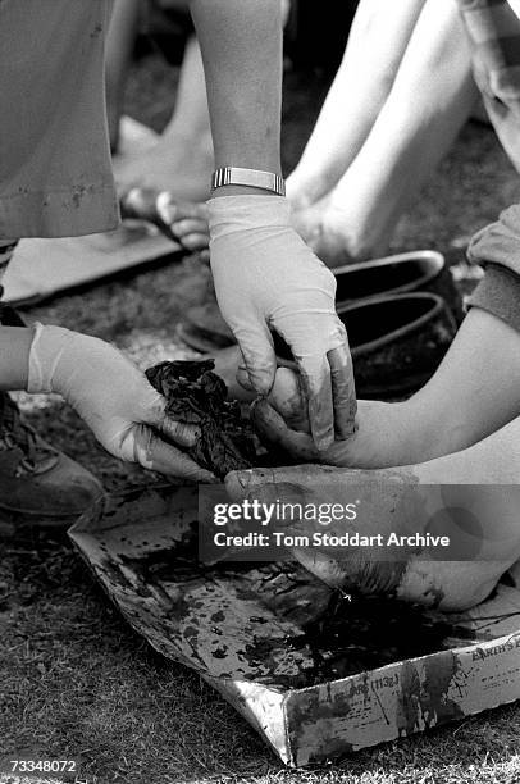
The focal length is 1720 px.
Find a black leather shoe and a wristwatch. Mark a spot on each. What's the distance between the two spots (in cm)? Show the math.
Black leather shoe: at (347, 292), depth ≈ 148.9 cm
Wristwatch: at (249, 179), depth ≈ 116.1 cm
Offset across the image ≈ 10.1 cm
Depth offset = 148.9 - 116.1 = 32.8 cm
Distance = √(offset across the image² + depth offset²) = √(10.1² + 32.8²) = 34.3 cm
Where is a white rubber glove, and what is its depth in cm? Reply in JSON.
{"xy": [281, 305], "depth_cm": 114.3}
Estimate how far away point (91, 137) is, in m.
1.227
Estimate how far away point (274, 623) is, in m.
1.147
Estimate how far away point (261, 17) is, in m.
1.141
